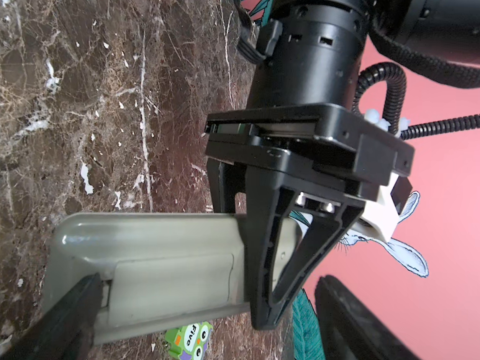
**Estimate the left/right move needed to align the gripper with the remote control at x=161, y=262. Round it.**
In the left-right direction, the remote control at x=161, y=262 is displaced from the claw by 2 cm left.

